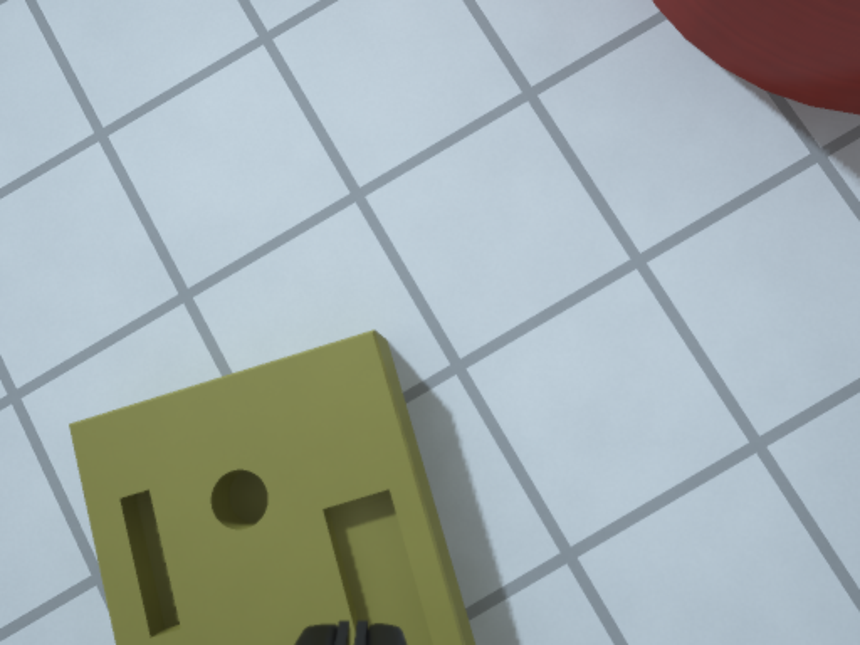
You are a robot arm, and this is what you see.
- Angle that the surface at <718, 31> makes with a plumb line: 0 deg
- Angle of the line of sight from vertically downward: 9 deg
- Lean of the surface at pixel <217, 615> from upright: 90 deg
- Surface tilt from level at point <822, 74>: 90 deg
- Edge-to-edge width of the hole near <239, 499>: 1 centimetre
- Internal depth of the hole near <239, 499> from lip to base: 1 centimetre
